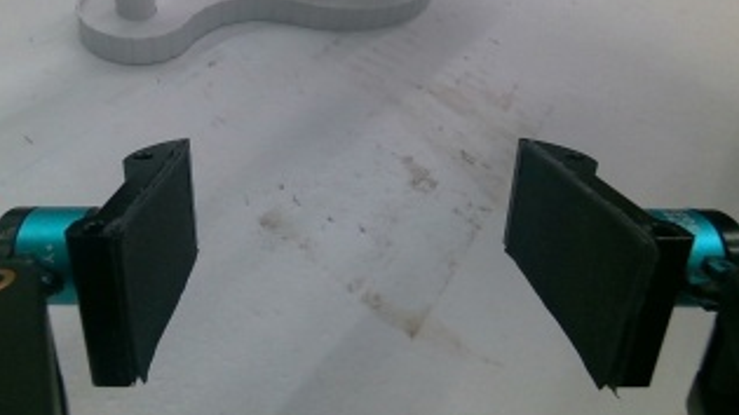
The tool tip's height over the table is 85 millimetres.
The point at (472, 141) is 0 millimetres above the table.
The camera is 174 millimetres above the table.
